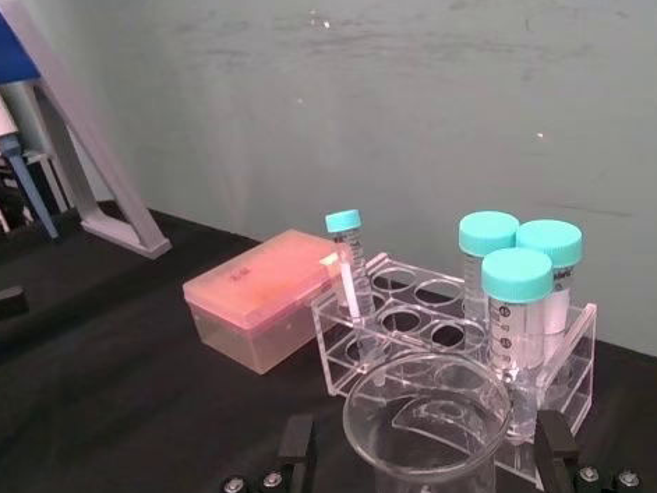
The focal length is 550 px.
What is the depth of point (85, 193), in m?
0.688
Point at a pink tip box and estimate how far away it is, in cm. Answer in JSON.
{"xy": [248, 305], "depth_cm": 39.4}
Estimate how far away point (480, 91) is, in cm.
68.7
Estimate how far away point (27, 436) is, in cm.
37.8
